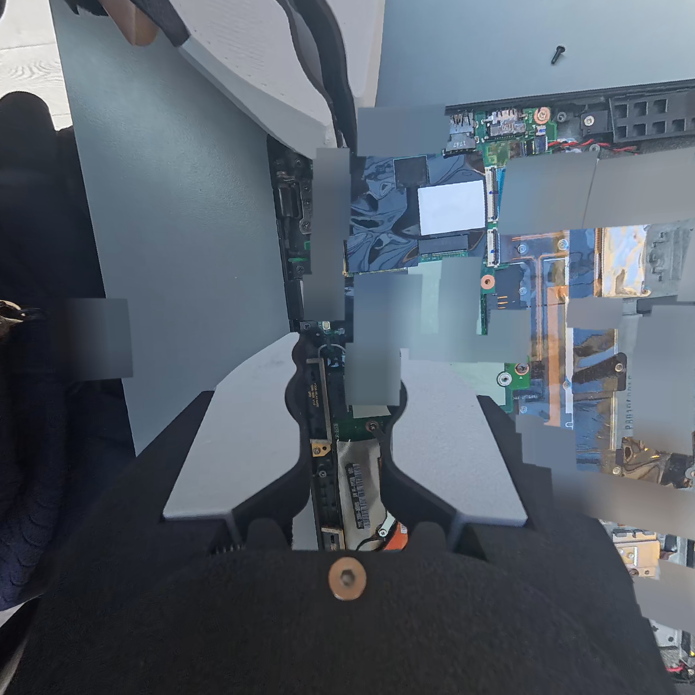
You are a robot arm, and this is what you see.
Out of the point at x=33, y=82 and the point at x=373, y=427, which one is the farther away?
Answer:
The point at x=33, y=82
The point at x=27, y=417 from the point at x=33, y=82, distance?
Answer:
Approximately 117.8 cm
is the point at x=26, y=533 nearer to camera compared to the point at x=305, y=119
Answer:
No
Which one is deeper in the image, the point at x=29, y=39 or the point at x=27, y=417?
Answer:
The point at x=29, y=39
